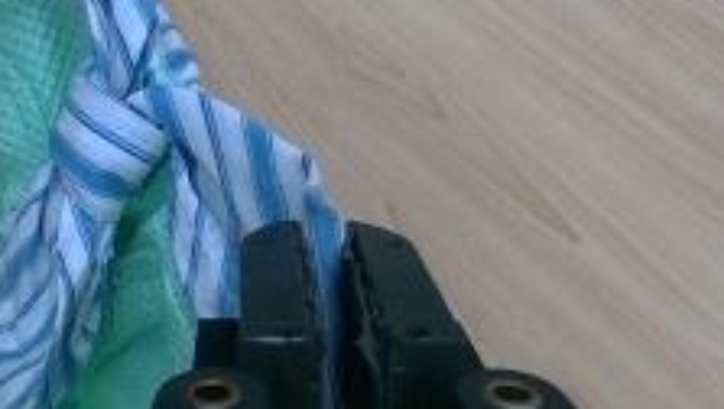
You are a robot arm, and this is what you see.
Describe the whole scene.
A black two-jawed gripper reaches in from the bottom of the view, with part of a blue and white striped cloth between its jaws. The striped cloth is tied in a knot and lies against a textured green material on the left. The rest of the view is a light, wood-grained surface.
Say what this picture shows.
It shows a black gripper at a knotted blue and white striped cloth, beside green material on a pale wood-grained surface.
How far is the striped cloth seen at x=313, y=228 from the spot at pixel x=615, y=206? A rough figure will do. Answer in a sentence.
Going straight from the striped cloth seen at x=313, y=228 to the spot at pixel x=615, y=206 covers 9 in.
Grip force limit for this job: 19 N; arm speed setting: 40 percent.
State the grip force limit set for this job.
The grip force limit is 19 N.
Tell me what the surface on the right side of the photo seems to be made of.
Wood or wood-look laminate.
